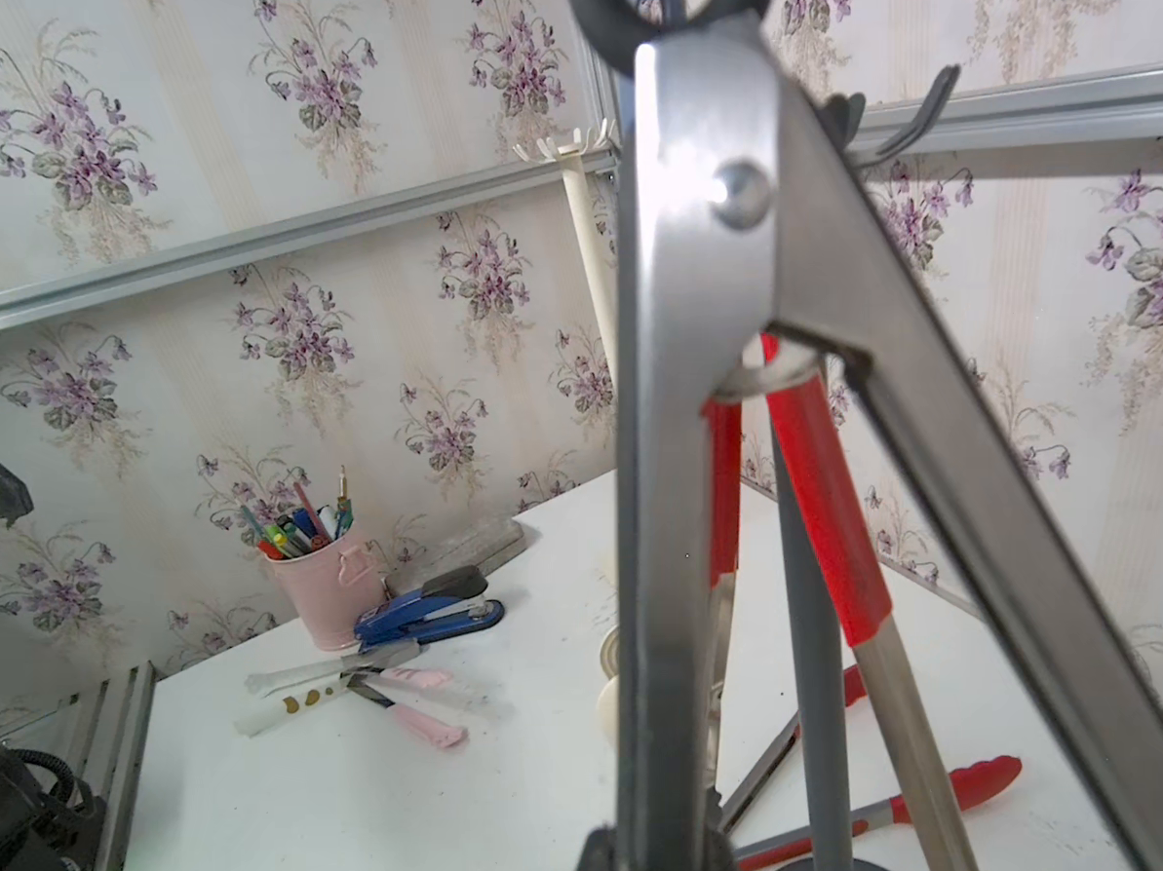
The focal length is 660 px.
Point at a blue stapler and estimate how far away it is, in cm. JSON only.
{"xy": [418, 619], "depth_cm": 71.8}
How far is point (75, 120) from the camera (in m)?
0.613
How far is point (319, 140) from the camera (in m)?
0.710
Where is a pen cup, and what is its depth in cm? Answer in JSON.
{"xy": [333, 579], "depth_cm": 69.3}
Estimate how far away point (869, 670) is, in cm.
17.8
